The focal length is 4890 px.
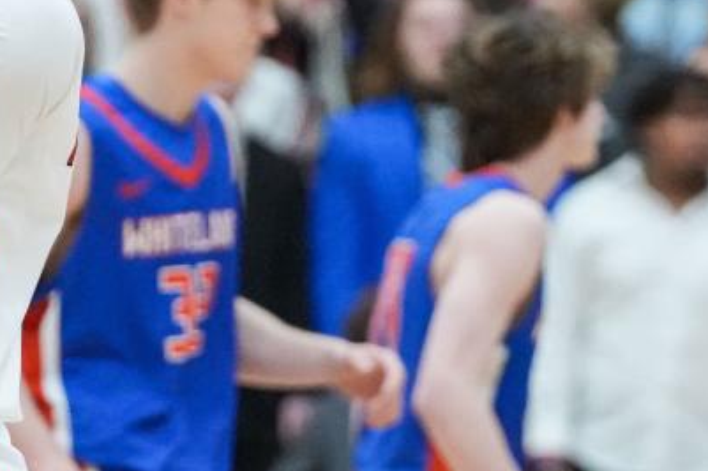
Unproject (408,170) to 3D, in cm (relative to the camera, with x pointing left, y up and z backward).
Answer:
(-17, 20, -1509)

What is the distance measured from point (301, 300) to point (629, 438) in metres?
1.75

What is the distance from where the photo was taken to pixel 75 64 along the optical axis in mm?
6430

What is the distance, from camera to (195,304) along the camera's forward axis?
989 centimetres

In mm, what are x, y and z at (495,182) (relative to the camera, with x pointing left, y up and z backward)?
(-309, 116, -10668)

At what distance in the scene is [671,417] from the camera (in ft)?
47.1

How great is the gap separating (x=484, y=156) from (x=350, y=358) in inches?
58.6

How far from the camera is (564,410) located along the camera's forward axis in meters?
14.5

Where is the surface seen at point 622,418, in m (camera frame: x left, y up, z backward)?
(-0.79, -0.54, -14.38)

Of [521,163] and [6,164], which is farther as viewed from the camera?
[521,163]

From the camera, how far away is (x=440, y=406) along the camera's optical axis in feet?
33.3

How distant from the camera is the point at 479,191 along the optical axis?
10.6 m

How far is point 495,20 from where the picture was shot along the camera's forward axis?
1135cm

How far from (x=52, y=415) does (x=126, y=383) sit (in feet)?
0.67

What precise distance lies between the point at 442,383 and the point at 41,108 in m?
3.86

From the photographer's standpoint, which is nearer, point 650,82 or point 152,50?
point 152,50

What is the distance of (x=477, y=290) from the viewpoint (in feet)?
33.8

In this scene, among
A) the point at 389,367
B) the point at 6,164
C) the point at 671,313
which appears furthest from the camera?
the point at 671,313

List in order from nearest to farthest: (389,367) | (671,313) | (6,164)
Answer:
(6,164), (389,367), (671,313)

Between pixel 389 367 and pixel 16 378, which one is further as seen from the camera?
pixel 389 367

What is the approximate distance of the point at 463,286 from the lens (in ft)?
33.8

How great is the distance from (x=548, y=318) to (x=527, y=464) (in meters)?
0.50

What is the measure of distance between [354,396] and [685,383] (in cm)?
475
